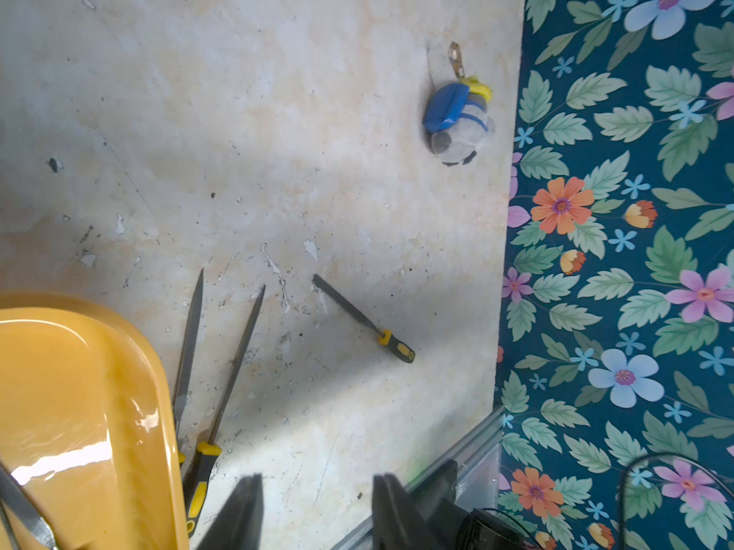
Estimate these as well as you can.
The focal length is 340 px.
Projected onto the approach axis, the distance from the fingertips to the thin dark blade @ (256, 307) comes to 17 cm.
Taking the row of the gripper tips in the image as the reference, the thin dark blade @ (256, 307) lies above it.
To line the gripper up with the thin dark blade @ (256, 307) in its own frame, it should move 5 cm to the left and 3 cm down.
